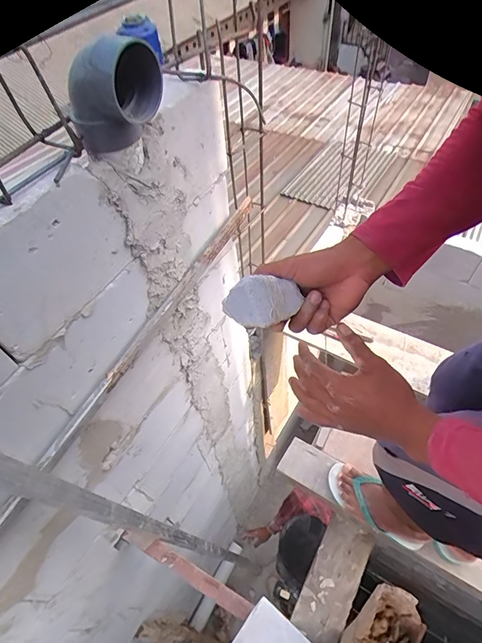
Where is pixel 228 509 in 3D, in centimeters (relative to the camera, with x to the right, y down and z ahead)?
(-6.8, 103.9, 212.3)

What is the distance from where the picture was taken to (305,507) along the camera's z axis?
156.6 cm

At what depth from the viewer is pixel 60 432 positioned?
0.69m

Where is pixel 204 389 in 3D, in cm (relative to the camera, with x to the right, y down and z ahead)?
(-11.2, 20.9, 119.1)

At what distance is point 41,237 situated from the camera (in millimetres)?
515

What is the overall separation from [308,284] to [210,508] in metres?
1.67

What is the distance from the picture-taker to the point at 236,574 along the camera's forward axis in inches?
97.71

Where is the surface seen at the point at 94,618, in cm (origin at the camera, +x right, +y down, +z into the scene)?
(-43.3, 87.8, 113.8)

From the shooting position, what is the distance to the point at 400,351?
1261mm

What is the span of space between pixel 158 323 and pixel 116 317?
0.10 m

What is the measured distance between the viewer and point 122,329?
0.75 metres

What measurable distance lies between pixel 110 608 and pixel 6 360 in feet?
3.56

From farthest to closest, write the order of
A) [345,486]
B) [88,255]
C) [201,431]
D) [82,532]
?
1. [201,431]
2. [345,486]
3. [82,532]
4. [88,255]

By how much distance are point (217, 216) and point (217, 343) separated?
0.40m

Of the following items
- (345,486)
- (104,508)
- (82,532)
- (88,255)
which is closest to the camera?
(88,255)

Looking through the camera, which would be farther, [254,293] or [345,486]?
[345,486]

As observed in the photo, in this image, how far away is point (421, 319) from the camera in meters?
2.13

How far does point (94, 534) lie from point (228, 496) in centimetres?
116.5

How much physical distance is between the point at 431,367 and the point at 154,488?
929 millimetres

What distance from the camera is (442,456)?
0.37m

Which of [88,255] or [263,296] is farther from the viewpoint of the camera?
[88,255]

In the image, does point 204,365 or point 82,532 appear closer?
point 82,532

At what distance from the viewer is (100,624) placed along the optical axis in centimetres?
118.6
